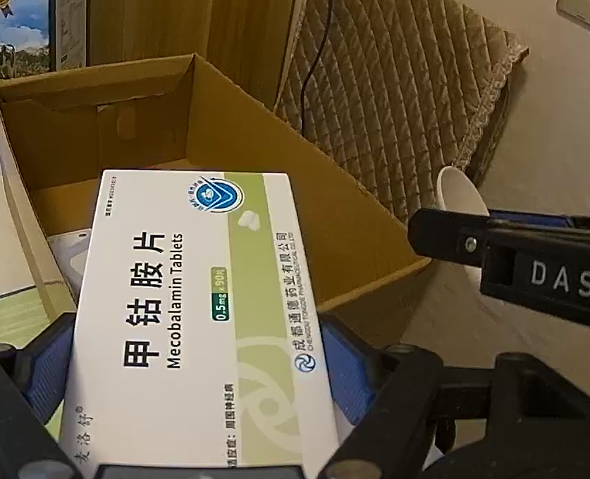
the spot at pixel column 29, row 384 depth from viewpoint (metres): 0.095
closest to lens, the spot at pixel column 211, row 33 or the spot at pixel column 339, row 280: spot at pixel column 339, row 280
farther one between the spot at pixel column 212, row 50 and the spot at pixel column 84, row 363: spot at pixel column 212, row 50
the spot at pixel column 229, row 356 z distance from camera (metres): 0.136
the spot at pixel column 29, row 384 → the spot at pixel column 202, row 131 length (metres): 0.463
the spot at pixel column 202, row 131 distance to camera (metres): 0.533
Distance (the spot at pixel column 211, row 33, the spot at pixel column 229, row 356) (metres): 0.873
